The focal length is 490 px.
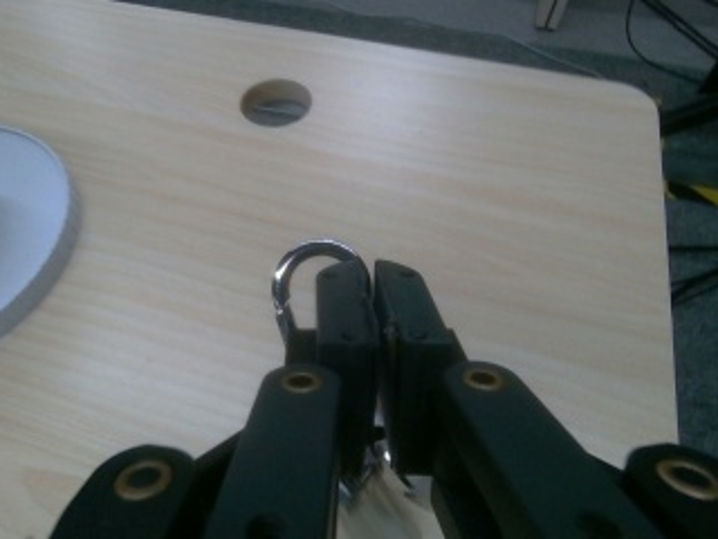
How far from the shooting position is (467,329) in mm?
241

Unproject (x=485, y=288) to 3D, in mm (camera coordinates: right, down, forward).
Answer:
(64, 10, 253)

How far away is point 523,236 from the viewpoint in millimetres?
271

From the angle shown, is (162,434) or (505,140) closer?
(162,434)

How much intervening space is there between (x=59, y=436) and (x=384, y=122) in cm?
25.5

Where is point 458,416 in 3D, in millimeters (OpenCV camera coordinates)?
(13, 20, 67)

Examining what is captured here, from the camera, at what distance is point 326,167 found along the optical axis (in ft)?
0.98

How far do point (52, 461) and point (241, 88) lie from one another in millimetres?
255

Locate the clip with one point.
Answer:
(299,275)

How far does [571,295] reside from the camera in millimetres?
251

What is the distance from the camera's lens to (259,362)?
228 mm

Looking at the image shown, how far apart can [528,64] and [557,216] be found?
1.28 meters

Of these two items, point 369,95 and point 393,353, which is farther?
point 369,95

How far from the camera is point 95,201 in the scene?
0.918 ft

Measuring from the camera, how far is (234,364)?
0.747 feet

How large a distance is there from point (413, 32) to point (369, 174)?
52.45 inches

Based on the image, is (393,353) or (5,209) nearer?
(393,353)

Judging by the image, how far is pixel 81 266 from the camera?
25.5 centimetres
